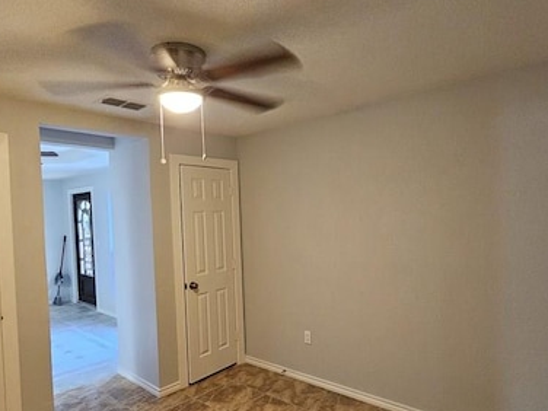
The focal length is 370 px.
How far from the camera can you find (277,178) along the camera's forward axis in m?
3.57

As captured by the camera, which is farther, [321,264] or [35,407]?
[321,264]

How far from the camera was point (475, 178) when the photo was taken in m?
2.39

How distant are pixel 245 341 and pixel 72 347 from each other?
2.36 m

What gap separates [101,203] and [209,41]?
506cm

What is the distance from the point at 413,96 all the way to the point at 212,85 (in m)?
1.48

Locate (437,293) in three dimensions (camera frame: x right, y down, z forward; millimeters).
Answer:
(1141, 620, 2533)

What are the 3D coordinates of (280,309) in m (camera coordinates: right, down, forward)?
(0.07, 1.02, 3.55)

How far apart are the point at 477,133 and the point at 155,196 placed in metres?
2.50

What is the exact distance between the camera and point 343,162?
121 inches

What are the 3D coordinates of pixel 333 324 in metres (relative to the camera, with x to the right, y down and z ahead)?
(0.51, 1.03, 3.14)

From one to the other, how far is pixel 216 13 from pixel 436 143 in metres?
1.70

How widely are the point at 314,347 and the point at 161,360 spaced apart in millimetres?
1348

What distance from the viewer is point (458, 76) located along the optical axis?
2.37 m

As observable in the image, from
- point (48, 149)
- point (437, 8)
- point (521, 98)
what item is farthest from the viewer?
point (48, 149)

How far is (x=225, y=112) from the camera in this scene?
9.94 feet

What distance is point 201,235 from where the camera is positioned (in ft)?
11.7

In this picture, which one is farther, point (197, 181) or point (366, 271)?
point (197, 181)

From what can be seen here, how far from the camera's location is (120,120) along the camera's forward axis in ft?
10.1

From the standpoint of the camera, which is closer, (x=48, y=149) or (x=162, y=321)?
(x=162, y=321)

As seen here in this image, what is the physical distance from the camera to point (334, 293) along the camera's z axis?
10.3 ft

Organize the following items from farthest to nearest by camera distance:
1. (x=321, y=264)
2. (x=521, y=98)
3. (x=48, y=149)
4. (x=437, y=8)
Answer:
(x=48, y=149) > (x=321, y=264) > (x=521, y=98) > (x=437, y=8)

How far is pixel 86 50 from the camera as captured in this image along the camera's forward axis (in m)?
1.89
